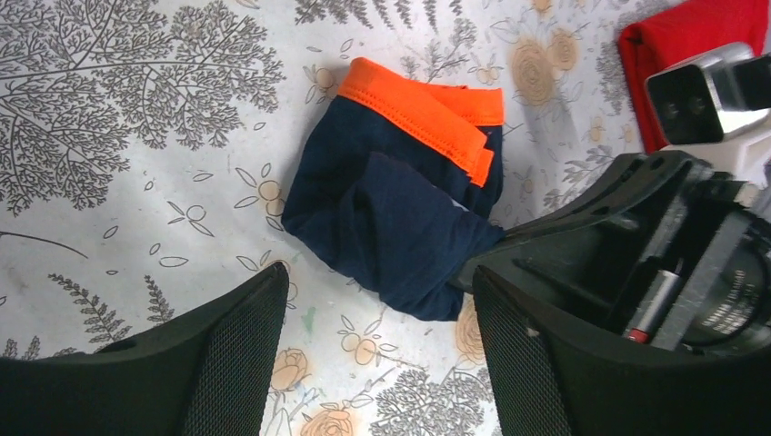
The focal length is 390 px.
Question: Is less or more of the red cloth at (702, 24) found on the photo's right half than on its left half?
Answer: More.

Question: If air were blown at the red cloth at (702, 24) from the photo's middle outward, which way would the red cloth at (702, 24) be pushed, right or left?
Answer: Right.

